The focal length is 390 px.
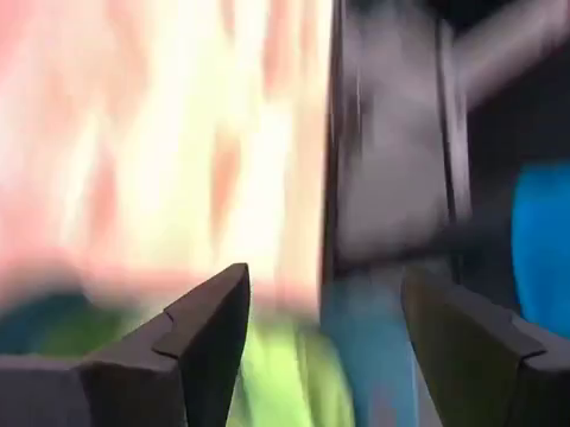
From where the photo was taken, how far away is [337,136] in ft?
1.524

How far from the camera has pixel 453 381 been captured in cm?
7.7

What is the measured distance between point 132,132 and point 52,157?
0.211 feet

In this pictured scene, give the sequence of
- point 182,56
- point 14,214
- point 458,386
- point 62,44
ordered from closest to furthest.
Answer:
point 458,386 → point 14,214 → point 62,44 → point 182,56

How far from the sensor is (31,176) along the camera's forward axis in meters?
0.279

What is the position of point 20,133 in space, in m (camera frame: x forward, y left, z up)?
(0.282, 0.192, 0.058)

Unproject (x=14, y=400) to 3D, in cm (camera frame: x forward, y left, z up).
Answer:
(3.5, 2.5, -1.7)

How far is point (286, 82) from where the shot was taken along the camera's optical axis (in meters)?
0.444

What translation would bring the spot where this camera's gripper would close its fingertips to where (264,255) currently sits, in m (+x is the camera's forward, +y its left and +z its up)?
(0.263, 0.033, -0.021)

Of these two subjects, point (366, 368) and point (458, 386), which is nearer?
point (458, 386)

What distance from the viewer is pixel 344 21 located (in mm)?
542

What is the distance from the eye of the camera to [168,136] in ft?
1.135

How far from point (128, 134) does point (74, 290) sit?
0.133 m

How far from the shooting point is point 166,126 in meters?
0.348

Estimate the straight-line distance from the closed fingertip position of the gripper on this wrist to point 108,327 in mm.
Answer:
225

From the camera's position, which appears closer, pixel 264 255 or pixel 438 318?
pixel 438 318

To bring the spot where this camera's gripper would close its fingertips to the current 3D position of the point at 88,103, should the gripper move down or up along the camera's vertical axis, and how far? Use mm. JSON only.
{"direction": "up", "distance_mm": 109}

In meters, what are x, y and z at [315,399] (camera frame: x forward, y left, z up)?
(0.251, -0.020, -0.122)

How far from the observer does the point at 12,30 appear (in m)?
0.296

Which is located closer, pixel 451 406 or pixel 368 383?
pixel 451 406

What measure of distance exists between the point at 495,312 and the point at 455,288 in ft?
0.041

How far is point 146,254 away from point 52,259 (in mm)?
65

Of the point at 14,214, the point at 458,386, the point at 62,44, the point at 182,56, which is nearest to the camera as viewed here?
the point at 458,386

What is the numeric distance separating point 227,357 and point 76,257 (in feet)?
0.799

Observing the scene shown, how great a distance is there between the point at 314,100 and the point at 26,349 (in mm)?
368

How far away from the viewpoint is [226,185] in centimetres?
36.7

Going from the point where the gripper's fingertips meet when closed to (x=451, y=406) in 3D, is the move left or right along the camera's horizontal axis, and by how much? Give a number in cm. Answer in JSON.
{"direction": "right", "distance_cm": 2.2}
